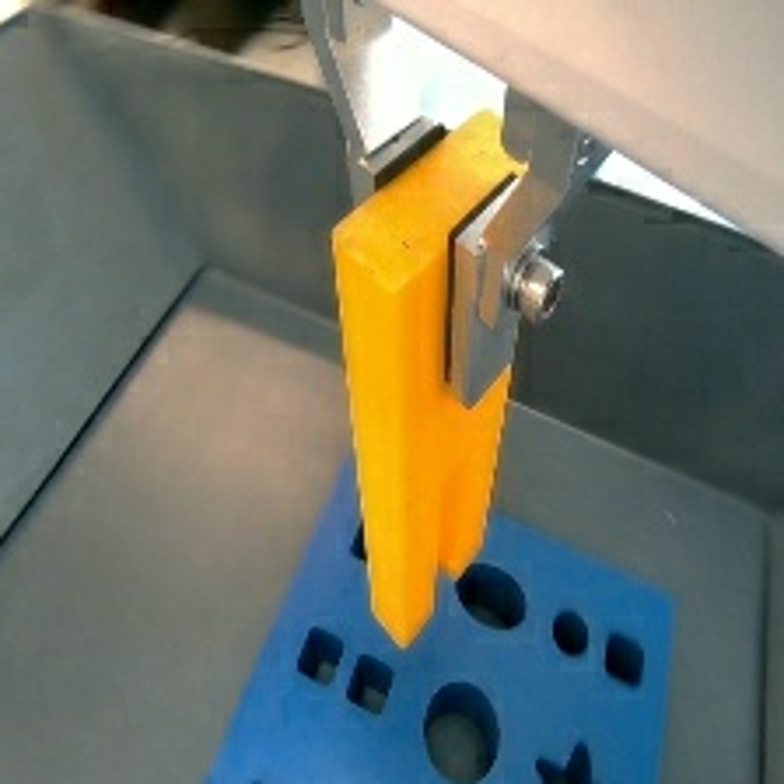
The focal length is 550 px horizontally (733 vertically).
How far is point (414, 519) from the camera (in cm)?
17.6
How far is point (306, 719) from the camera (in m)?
0.308
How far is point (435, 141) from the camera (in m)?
0.130
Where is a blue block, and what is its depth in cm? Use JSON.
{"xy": [537, 687], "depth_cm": 31.8}
